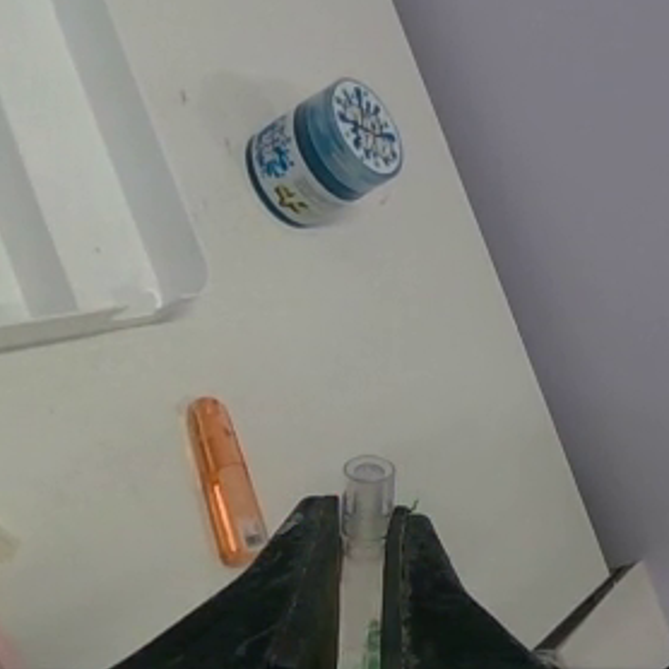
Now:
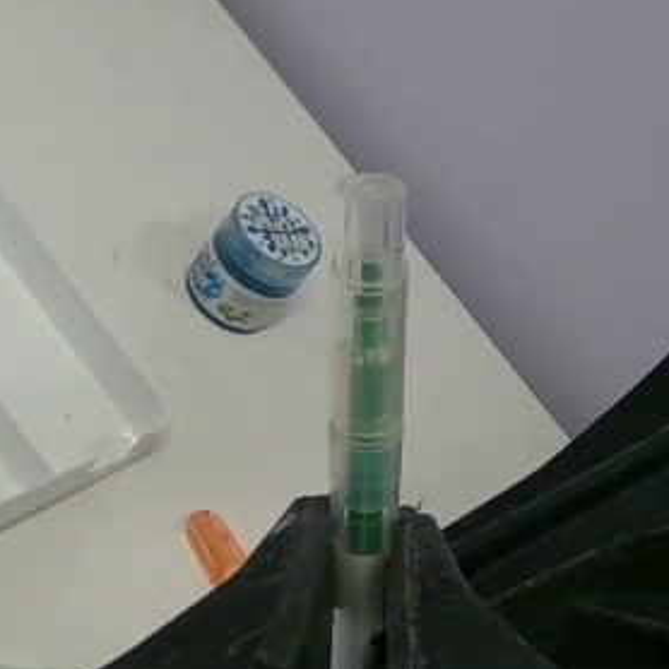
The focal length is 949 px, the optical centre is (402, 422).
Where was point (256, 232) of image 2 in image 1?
[345, 121]
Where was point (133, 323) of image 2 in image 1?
[186, 174]
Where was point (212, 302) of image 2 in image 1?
[271, 180]
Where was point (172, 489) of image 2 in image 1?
[184, 365]
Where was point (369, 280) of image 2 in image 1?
moved
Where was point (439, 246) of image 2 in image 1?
[489, 203]
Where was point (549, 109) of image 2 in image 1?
[653, 101]
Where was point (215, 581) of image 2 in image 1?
[205, 477]
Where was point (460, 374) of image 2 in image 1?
[480, 339]
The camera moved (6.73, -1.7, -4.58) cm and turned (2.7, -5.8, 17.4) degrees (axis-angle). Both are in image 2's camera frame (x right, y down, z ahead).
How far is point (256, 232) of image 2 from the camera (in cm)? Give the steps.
Same point in image 1: (345, 121)
Lens distortion: small
Without the rotation = (345, 121) rotated by (-2.7, 5.8, -17.4) degrees = (361, 186)
Disparity in x = 361 - 256 = 105 px
Pixels from centre = 361 - 402 = -41 px
Depth = (focal length · move right - pixels from centre · move ahead) / disparity = (949 · 6.73 - (-41) · (-4.58)) / 105 = (6386.77 - 187.78) / 105 = 6198.99 / 105 = 59.0 cm
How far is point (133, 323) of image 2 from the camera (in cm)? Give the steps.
Same point in image 1: (186, 174)
Lens distortion: small
Without the rotation = (186, 174) rotated by (-2.7, 5.8, -17.4) degrees = (230, 284)
Disparity in x = 230 - 133 = 97 px
Pixels from centre = 230 - 402 = -172 px
Depth = (focal length · move right - pixels from centre · move ahead) / disparity = (949 · 6.73 - (-172) · (-4.58)) / 97 = (6386.77 - 787.76) / 97 = 5599.01 / 97 = 57.7 cm
